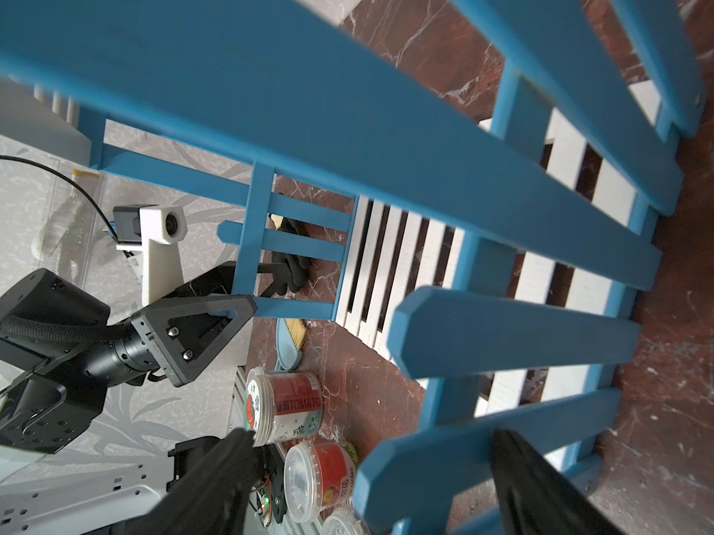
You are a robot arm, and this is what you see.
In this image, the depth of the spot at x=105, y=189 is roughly 0.591 meters.
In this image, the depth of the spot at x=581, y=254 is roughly 0.098 meters.
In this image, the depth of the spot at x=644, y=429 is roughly 0.147 meters.
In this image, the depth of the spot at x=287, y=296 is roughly 0.581 meters.
